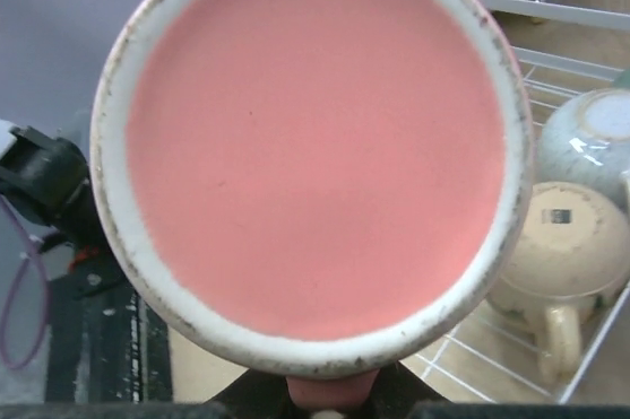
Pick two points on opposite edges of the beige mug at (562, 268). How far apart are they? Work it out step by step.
True span ≈ 9.9 cm
Edge pixels: (531, 332), (600, 194)
Span in the image = √((600 − 531)² + (332 − 194)²) = 154 px
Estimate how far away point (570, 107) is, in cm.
33.1
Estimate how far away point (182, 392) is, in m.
0.444
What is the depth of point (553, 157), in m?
0.316
